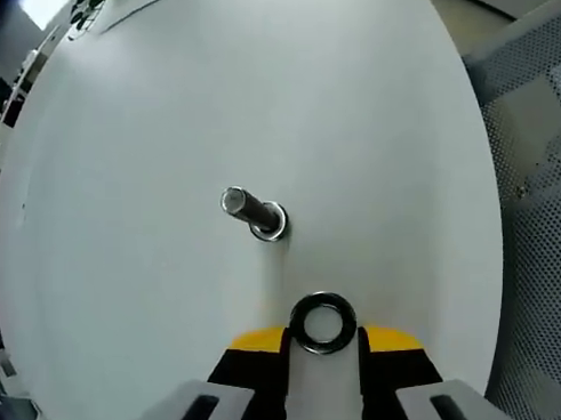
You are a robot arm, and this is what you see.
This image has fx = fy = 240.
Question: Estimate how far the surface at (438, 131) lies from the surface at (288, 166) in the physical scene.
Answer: Roughly 102 mm.

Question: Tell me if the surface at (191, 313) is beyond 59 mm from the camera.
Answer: Yep.

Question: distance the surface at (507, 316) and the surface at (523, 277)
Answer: Roughly 32 mm.

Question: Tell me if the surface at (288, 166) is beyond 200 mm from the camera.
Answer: Nope.

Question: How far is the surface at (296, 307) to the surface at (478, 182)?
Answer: Roughly 141 mm.

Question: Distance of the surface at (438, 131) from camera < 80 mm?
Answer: Nope.

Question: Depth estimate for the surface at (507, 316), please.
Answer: Roughly 103 mm.

